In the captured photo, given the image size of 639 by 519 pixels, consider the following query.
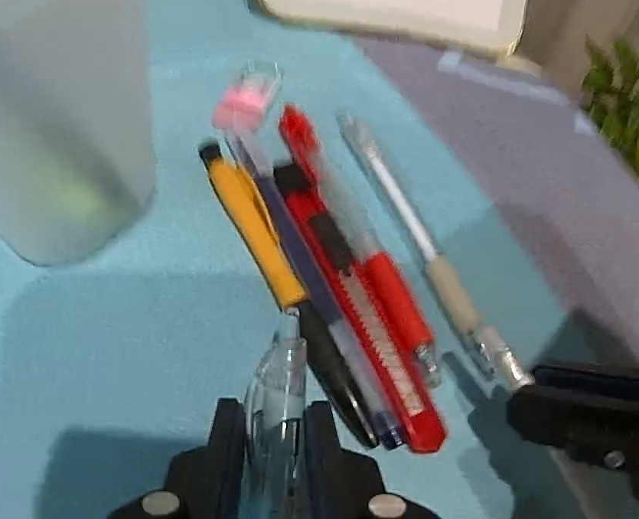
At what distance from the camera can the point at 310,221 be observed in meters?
0.171

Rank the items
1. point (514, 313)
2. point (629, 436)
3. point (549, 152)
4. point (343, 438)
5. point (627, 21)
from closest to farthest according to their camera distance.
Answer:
point (629, 436) → point (343, 438) → point (514, 313) → point (549, 152) → point (627, 21)

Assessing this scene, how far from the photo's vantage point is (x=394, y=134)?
0.222m

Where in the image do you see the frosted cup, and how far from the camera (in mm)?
(34, 119), 99 mm

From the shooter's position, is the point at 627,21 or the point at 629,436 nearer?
the point at 629,436

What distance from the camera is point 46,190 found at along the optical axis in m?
0.120

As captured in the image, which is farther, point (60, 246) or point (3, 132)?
point (60, 246)

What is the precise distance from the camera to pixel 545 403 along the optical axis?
0.116 metres

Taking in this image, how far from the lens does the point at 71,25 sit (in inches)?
3.45

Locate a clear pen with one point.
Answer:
(278, 487)

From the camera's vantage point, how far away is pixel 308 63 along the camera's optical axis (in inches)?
9.58

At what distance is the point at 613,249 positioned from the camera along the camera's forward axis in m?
0.217

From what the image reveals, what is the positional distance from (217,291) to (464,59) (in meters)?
0.238

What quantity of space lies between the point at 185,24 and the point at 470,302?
0.727ft

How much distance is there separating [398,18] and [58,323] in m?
0.265

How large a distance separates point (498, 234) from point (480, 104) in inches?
4.03

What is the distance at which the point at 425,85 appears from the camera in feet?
0.839

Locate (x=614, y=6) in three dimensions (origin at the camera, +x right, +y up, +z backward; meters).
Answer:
(0.485, 0.418, -0.569)

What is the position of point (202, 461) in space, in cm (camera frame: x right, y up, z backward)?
(-2.4, -4.1, -8.8)
